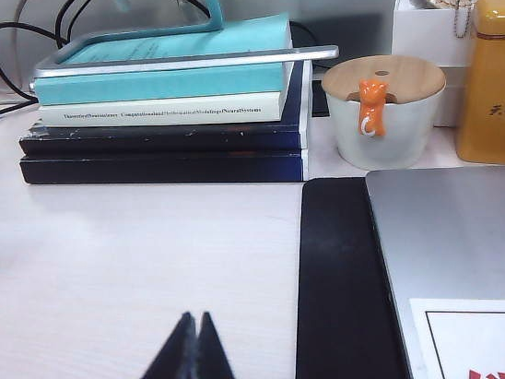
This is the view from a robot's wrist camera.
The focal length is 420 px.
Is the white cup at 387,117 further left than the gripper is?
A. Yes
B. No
B.
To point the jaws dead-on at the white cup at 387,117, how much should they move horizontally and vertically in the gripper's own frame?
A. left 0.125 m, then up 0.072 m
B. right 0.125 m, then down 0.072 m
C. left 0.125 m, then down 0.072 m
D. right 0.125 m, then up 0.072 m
B.
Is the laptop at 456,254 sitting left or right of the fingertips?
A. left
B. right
B.
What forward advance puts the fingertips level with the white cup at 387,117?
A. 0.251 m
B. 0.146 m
A.
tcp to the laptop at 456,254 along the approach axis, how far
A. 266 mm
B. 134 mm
B.
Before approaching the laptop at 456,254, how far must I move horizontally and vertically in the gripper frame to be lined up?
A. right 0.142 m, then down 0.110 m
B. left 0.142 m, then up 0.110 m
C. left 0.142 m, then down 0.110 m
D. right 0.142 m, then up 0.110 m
A.
